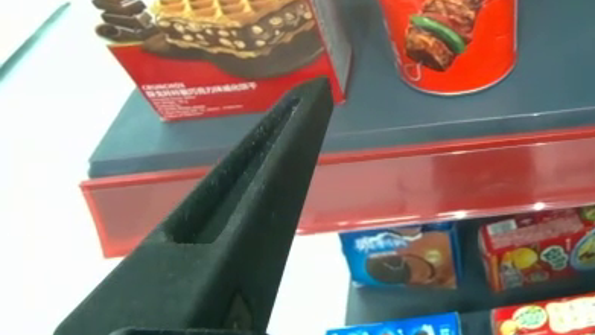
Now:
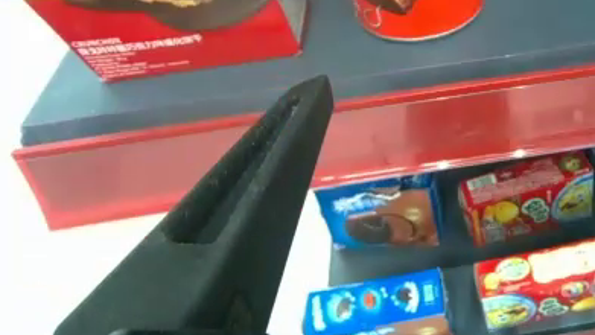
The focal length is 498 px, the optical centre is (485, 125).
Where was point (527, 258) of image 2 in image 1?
[544, 306]
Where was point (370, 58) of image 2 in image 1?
[408, 110]
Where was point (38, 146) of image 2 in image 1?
[103, 179]
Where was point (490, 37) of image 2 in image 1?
[521, 94]
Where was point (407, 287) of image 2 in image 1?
[424, 329]
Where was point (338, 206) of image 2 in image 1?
[360, 244]
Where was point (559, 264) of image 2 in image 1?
[576, 314]
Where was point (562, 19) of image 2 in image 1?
[589, 79]
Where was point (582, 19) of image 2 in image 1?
out of view
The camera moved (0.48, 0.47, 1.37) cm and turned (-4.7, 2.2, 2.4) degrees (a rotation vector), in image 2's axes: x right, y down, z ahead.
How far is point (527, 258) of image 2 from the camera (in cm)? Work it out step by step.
Same point in image 1: (544, 306)
Lens distortion: small
Without the rotation = (544, 306) rotated by (4.7, -2.2, -2.4) degrees = (530, 258)
Shift in x = 530 - 527 = 3 px, too small to triangulate
Depth ≈ 50.4 cm
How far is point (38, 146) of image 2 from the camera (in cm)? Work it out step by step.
Same point in image 1: (103, 179)
Lens distortion: too large to triangulate
Depth ≈ 20.4 cm
